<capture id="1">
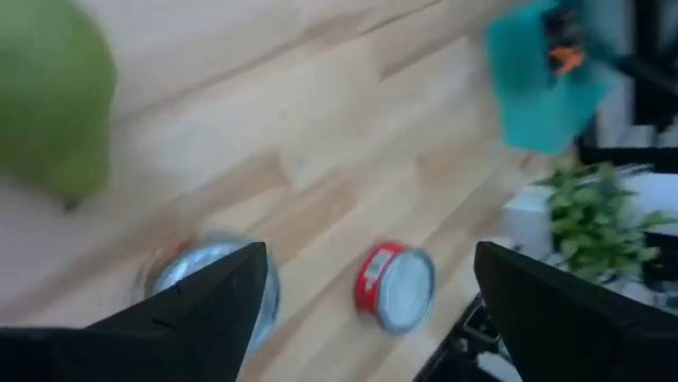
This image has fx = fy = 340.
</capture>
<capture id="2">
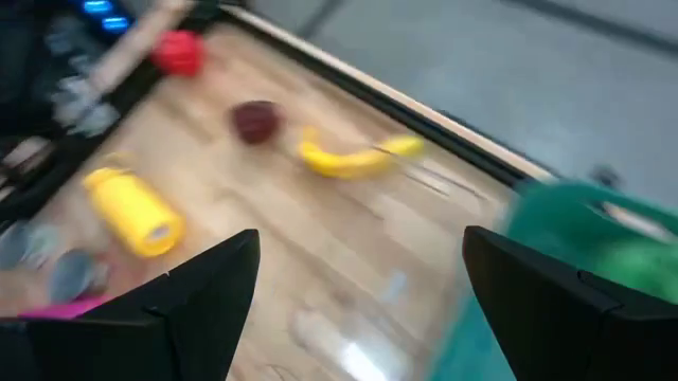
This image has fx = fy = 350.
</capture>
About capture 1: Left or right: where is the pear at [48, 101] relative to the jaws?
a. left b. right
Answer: a. left
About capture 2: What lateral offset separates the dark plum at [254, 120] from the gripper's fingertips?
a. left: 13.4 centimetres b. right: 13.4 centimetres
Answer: a. left: 13.4 centimetres
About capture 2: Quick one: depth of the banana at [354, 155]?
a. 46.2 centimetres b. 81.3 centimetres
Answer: a. 46.2 centimetres
